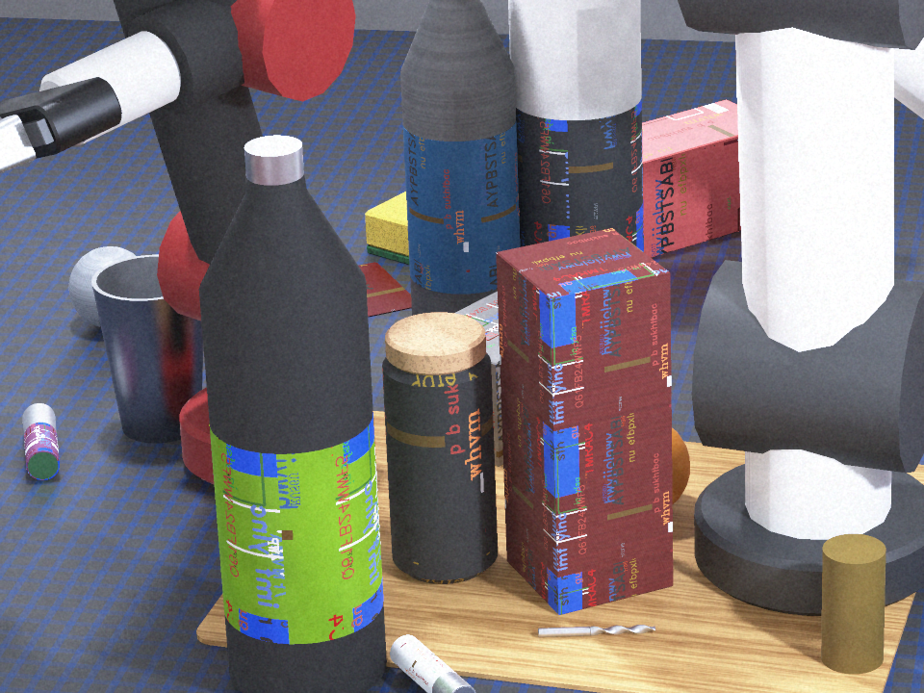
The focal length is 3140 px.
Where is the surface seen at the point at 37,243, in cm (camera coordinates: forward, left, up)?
(232.3, 31.5, 7.7)

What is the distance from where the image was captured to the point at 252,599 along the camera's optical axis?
169.0cm

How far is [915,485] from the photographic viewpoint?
1.843 m

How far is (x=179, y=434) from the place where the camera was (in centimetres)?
201.6

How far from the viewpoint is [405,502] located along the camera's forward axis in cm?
180.8

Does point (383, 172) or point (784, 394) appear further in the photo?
point (383, 172)

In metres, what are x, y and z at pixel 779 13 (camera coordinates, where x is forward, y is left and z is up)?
(1.629, -0.165, 0.173)

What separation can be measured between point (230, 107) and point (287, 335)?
10.33 inches

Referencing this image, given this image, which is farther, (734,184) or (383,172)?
(383,172)

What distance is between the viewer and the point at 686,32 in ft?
8.765

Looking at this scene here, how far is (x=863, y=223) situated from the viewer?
1.700 metres

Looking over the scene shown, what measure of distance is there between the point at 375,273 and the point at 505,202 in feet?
0.587

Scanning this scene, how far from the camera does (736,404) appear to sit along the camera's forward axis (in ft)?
5.755

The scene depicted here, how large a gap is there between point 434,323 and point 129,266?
0.993ft

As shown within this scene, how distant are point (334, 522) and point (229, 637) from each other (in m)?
0.105

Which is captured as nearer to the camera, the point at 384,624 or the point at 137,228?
the point at 384,624

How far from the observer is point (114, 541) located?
1.897m
